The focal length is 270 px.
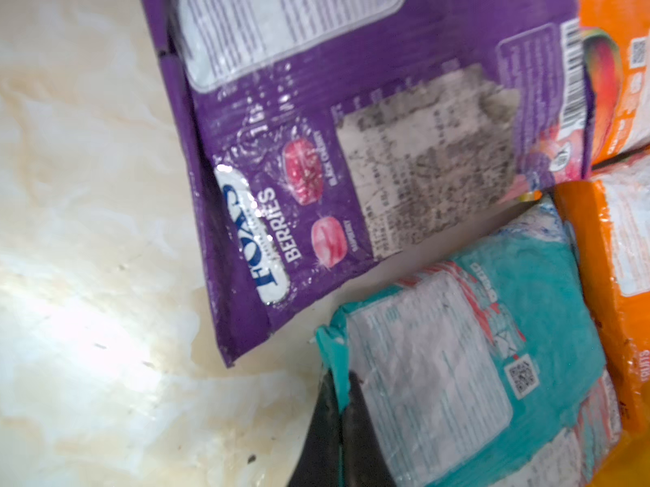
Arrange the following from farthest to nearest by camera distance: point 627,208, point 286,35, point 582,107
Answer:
1. point 627,208
2. point 582,107
3. point 286,35

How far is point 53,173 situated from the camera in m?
0.084

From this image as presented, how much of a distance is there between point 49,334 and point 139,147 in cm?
5.9

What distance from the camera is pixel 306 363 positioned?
0.112 metres

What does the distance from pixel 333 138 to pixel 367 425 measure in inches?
2.83

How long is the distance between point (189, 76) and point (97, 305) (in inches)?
2.82

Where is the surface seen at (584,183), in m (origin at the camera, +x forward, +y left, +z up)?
(0.119, -0.121, 0.026)

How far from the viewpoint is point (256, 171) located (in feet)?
0.262

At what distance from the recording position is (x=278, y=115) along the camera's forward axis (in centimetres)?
7.5

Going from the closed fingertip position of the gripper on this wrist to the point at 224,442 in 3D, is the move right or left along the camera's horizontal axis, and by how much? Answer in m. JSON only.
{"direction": "left", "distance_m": 0.041}

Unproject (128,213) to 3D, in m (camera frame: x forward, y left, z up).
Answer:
(0.091, 0.062, 0.009)

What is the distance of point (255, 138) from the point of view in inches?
3.04

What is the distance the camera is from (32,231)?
0.084 m

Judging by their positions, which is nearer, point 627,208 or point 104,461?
point 104,461

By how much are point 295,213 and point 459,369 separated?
79 millimetres

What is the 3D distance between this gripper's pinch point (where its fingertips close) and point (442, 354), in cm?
4.0

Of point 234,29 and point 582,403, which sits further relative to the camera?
point 582,403

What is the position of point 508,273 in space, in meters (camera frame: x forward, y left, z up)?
(0.111, -0.077, -0.012)

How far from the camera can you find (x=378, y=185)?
3.25 inches

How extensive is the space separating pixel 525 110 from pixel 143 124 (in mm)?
125

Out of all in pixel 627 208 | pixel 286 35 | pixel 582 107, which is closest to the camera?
pixel 286 35

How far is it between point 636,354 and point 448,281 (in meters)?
0.116

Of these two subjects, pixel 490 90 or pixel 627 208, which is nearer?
pixel 490 90

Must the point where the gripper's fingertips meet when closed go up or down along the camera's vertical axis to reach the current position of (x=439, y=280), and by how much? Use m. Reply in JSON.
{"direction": "up", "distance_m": 0.033}

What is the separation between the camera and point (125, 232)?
0.298ft

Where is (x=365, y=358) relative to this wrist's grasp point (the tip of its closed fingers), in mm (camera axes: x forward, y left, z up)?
(-1, -10, 9)

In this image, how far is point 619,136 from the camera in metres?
0.131
